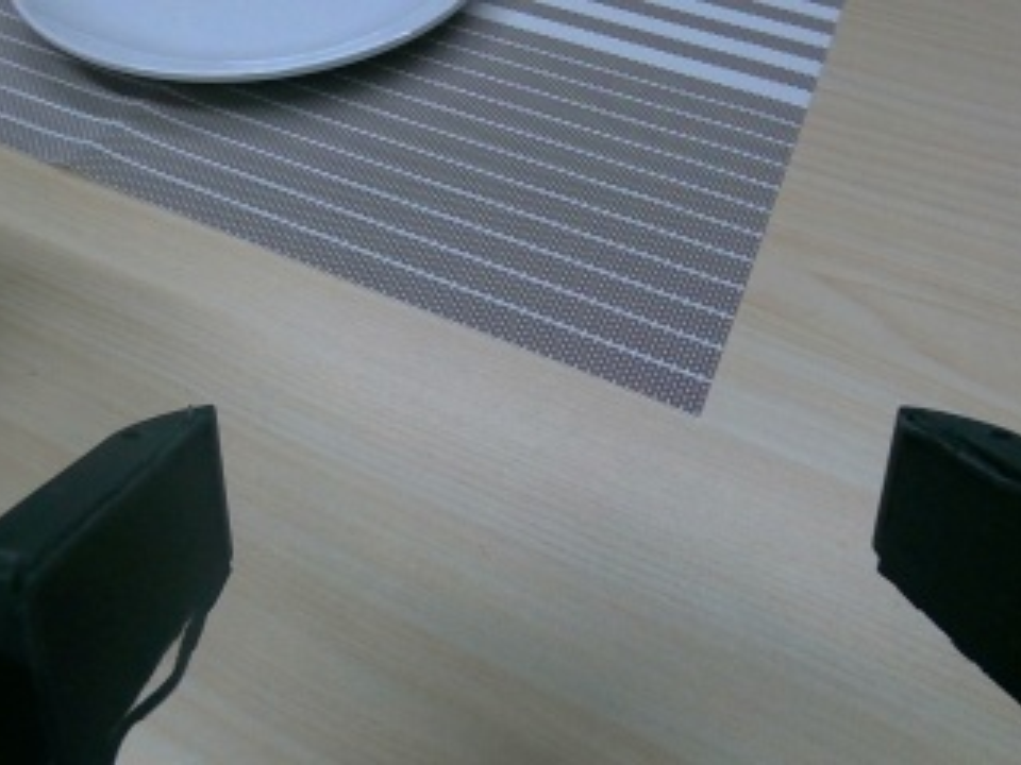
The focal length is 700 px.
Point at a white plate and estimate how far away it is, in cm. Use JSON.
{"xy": [196, 39], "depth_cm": 27.4}
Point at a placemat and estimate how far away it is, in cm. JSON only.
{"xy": [521, 173], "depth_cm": 24.2}
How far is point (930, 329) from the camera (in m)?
0.21
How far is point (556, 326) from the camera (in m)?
0.21
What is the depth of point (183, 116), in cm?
25.6
